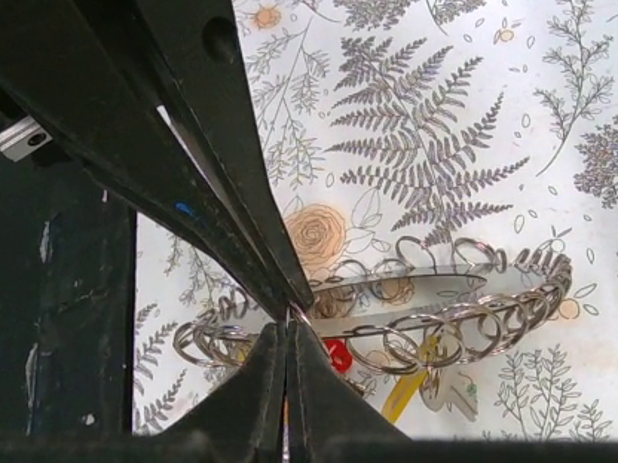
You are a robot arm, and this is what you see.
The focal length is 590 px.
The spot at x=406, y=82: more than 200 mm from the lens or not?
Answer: yes
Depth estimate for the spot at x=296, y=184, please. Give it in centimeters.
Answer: About 34.3 cm.
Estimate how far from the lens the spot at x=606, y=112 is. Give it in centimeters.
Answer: Around 30.0 cm.
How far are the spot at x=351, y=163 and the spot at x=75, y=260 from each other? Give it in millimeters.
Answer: They're about 190 mm apart.
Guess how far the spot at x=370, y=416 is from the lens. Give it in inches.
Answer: Around 3.4 in.
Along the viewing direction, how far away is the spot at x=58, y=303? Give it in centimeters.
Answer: The camera is 36.5 cm from the spot at x=58, y=303.
